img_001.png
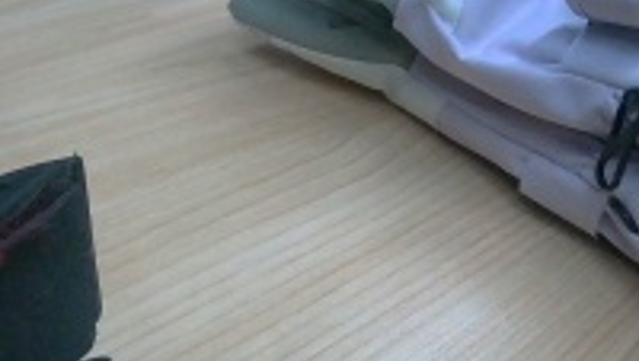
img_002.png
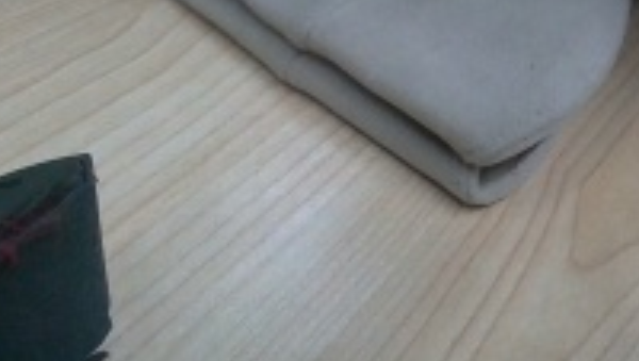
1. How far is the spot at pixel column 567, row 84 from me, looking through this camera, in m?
0.151m.
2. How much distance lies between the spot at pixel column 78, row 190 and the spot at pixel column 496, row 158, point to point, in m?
0.097m.
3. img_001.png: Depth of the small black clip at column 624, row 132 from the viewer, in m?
0.168m.
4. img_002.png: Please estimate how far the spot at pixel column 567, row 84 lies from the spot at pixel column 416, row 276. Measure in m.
0.055m.
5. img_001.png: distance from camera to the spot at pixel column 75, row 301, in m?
0.082m.
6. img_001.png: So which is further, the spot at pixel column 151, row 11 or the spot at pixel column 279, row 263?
The spot at pixel column 151, row 11.
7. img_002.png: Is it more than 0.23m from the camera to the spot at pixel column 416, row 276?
No.
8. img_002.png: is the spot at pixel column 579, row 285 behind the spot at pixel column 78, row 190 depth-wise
Yes.
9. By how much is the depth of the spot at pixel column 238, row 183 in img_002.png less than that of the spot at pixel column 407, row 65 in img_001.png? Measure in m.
0.085m.
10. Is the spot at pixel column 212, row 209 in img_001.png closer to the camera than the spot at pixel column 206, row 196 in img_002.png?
No.
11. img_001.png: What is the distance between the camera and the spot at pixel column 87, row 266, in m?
0.085m.
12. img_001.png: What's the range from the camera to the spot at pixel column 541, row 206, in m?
0.210m.
